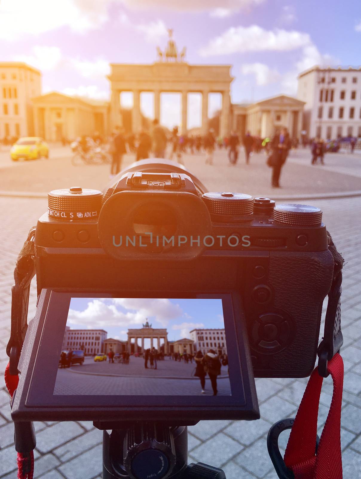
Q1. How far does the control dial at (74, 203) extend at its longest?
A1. 2.3 centimeters.

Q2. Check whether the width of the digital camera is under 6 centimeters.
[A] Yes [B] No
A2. B

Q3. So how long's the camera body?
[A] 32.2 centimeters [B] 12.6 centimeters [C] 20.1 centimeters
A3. B

